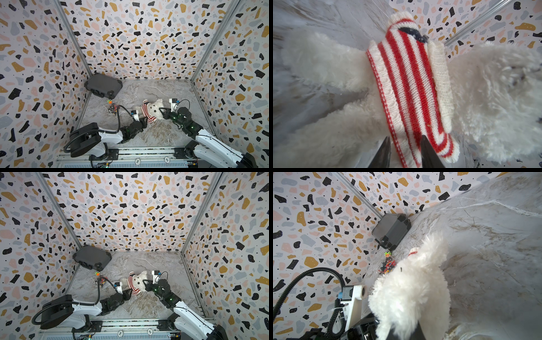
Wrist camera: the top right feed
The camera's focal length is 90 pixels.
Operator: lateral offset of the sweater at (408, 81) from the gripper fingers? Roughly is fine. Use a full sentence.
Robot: The off-center distance of the sweater at (408, 81) from the gripper centerline is 4mm to the right.
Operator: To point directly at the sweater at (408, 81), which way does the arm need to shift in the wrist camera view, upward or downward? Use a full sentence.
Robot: From the wrist cam's viewpoint, getting the tool on the sweater at (408, 81) means going up.
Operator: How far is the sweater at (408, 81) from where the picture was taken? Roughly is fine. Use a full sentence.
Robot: The estimated depth of the sweater at (408, 81) from the camera is 95mm.
